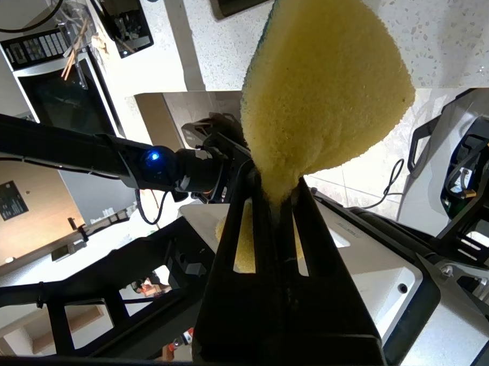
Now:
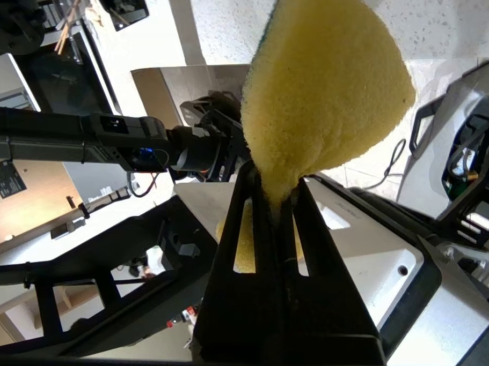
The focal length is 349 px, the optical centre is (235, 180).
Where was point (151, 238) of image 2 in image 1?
[158, 258]
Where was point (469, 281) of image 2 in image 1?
[467, 298]
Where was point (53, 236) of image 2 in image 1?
[54, 258]
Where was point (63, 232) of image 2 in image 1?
[63, 254]
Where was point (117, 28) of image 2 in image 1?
[122, 55]
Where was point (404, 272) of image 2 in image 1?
[404, 290]
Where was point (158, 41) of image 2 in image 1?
[160, 67]
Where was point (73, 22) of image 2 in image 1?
[79, 49]
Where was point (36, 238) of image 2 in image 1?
[37, 261]
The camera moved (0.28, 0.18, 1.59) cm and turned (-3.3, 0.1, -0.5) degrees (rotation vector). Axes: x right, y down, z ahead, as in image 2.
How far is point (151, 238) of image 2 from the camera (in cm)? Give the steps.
Same point in image 1: (158, 258)
Lens distortion: small
Corrected for the turn = (158, 258) rotated by (3.3, -0.1, 0.5) degrees = (158, 236)
Shift in x = 158 - 151 = 7 px, too small to triangulate
Depth ≈ 32.6 cm
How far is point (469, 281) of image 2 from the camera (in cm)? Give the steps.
Same point in image 1: (467, 298)
Lens distortion: small
Corrected for the turn = (467, 298) rotated by (3.3, -0.1, 0.5) degrees = (461, 278)
Shift in x = 461 - 469 = -8 px, too small to triangulate
Depth ≈ 35.8 cm
